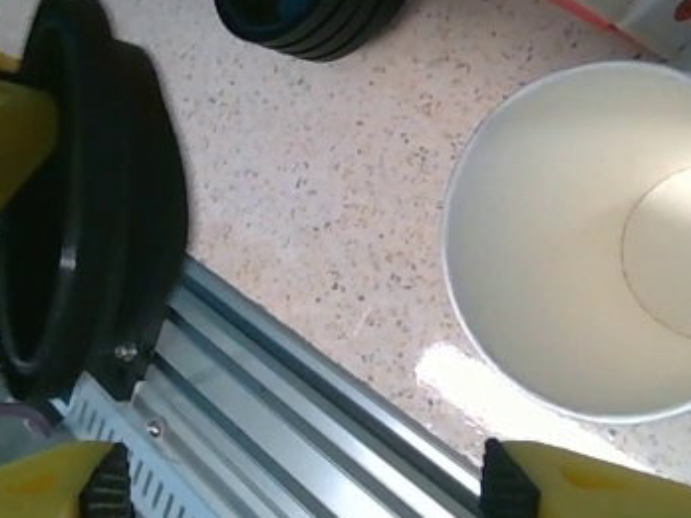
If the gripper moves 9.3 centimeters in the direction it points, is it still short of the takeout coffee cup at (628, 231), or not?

yep

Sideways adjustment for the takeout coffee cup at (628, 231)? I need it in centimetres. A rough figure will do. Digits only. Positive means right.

+12

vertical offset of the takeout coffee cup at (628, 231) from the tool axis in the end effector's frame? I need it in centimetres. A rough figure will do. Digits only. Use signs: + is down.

+7

